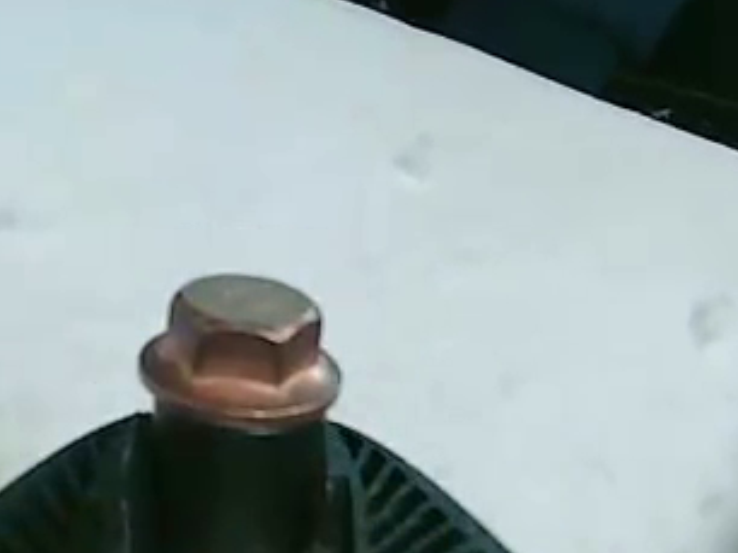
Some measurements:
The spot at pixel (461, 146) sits forty centimetres from the camera.
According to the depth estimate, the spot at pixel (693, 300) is thirty-six centimetres from the camera.
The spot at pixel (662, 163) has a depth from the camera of forty-two centimetres.
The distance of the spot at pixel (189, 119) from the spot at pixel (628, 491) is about nineteen centimetres.
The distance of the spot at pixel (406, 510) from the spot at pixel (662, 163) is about thirty-three centimetres.
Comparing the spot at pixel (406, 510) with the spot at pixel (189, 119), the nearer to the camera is the spot at pixel (406, 510).
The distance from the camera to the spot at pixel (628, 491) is twenty-nine centimetres.
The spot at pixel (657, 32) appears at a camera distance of forty-eight centimetres.
